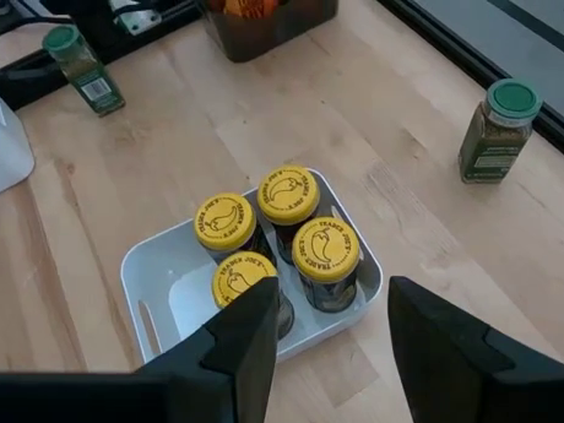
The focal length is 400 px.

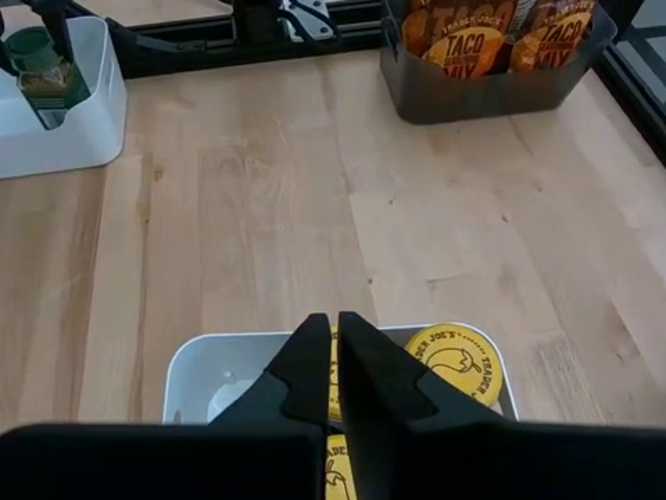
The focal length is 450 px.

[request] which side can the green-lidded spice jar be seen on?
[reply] left
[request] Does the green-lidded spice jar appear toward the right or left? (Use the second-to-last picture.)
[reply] right
